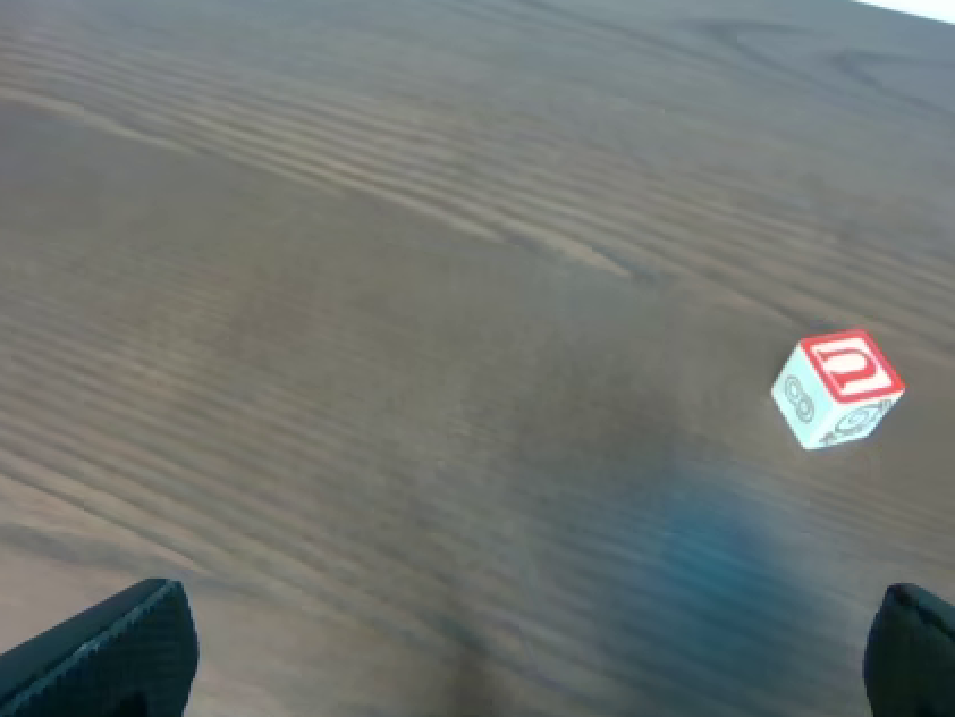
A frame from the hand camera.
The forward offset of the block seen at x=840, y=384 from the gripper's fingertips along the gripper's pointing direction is 0.163 metres.
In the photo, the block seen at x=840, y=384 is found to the right of the gripper.
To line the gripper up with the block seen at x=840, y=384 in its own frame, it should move 0.114 metres to the right and 0.051 metres down.
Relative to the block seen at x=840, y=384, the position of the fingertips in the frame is lower.
